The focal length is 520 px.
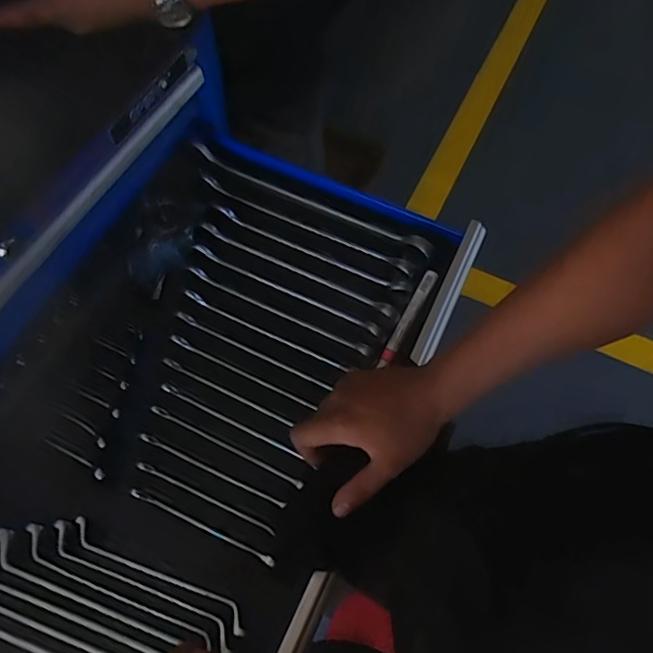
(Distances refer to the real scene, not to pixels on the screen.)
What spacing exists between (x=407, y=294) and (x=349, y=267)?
76 mm

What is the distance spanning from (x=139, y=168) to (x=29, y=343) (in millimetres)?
245

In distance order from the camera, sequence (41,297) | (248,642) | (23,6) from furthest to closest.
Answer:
(41,297), (23,6), (248,642)

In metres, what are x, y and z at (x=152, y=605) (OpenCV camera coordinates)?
(-0.150, 0.240, 0.447)

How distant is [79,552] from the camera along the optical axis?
1.524 ft

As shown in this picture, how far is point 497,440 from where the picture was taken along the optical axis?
1.876ft

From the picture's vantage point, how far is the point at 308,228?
0.632 meters

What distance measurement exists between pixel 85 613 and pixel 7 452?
0.170m

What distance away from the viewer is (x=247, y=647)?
0.435 metres

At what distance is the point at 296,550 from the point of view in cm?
46.7

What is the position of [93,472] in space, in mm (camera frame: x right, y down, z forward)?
(-221, 138, 494)

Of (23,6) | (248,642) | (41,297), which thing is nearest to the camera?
(248,642)

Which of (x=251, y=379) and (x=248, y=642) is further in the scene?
(x=251, y=379)

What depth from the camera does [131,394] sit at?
530 mm

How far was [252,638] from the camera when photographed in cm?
43.8

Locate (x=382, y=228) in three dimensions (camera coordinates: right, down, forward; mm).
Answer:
(67, -118, 627)

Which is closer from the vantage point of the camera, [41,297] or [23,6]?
[23,6]

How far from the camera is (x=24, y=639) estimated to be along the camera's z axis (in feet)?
1.404

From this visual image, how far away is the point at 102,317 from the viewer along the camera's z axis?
0.576m

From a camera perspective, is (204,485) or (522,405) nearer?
(204,485)

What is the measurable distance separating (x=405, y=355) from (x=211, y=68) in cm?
40.8

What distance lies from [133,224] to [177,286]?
11.2 centimetres

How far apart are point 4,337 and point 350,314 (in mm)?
368
